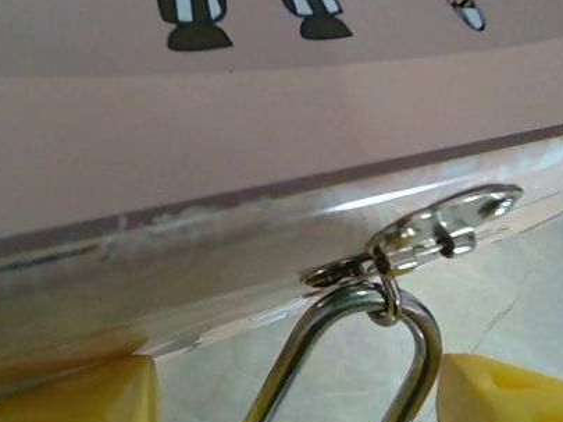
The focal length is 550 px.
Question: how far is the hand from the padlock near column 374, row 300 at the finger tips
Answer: I estimate 2.4 centimetres.

